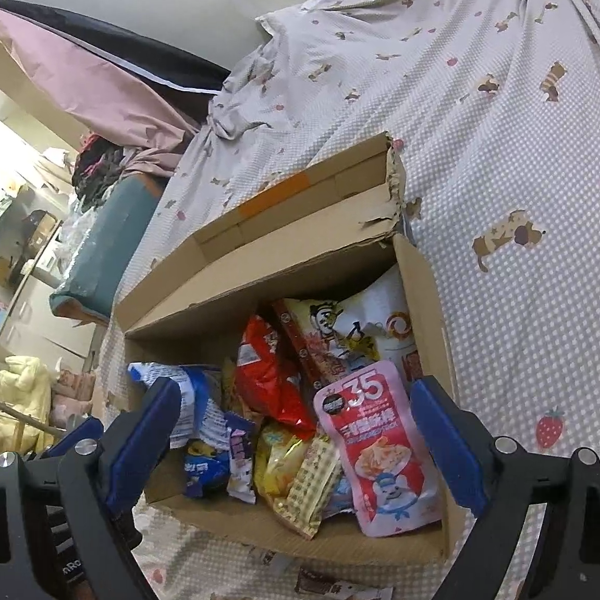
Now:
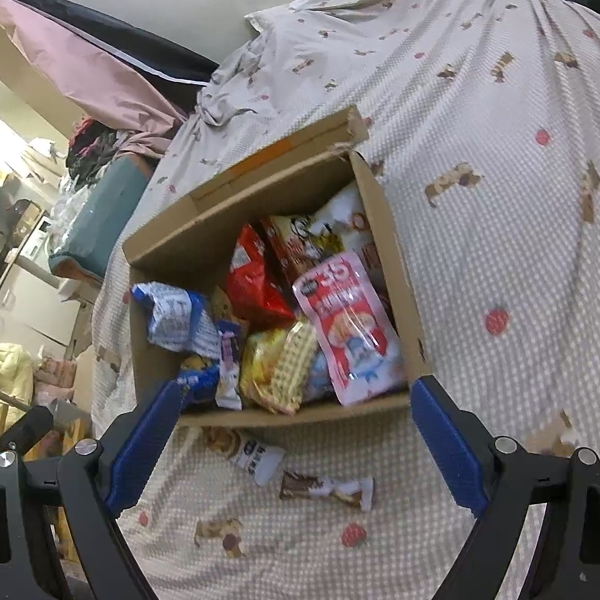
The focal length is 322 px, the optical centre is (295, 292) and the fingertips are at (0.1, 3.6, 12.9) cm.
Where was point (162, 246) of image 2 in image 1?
[156, 323]
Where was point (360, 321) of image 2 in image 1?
[394, 455]
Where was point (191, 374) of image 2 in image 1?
[199, 461]
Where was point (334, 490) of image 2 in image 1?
[351, 597]
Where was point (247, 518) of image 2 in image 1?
out of view
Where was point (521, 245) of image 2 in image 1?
[586, 335]
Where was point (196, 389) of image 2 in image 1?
[205, 479]
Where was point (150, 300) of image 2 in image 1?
[147, 386]
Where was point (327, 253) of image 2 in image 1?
[357, 354]
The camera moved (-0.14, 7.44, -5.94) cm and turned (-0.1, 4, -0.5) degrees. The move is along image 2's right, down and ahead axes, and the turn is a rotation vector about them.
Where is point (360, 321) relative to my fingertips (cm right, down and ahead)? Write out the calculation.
Same point in image 1: (394, 455)
Lens distortion: too large to triangulate
Estimated depth ≈ 22.9 cm
Right of the camera = (x - centre x) × depth / focal length = (360 - 295) × 22.9 / 322 = 4.6 cm
Down from the camera = (y - centre y) × depth / focal length = (321 - 292) × 22.9 / 322 = 2.1 cm
Offset = (right, down, depth) - fingertips = (4.6, 2.1, 22.9) - (0.1, 3.6, 12.9) = (4.5, -1.5, 10.0) cm
Between the fingers? no
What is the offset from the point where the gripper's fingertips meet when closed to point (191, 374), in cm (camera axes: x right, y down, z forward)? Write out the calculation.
Same point in image 1: (199, 461)
Lens distortion: too large to triangulate
Estimated depth ≈ 32.4 cm
Right of the camera ≈ -11.1 cm
Down from the camera ≈ 8.8 cm
Offset = (right, down, depth) - fingertips = (-11.1, 8.8, 32.4) - (0.1, 3.6, 12.9) = (-11.2, 5.2, 19.5) cm
Between the fingers? no
